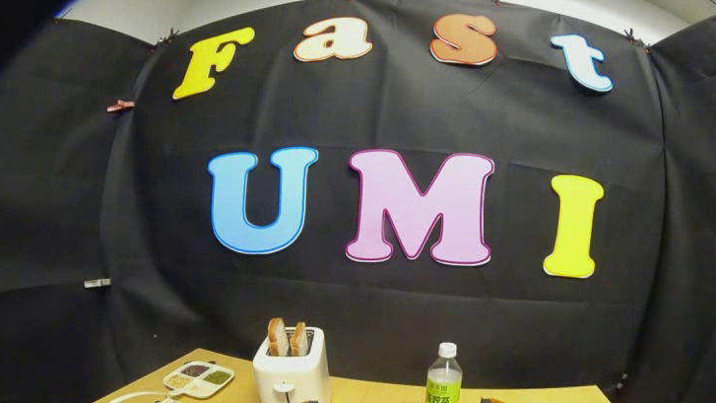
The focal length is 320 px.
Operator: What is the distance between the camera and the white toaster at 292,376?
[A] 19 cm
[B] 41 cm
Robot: B
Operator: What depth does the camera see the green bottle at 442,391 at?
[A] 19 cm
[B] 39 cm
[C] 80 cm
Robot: B
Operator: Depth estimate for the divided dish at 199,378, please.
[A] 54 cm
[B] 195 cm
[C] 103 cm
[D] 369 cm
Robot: A
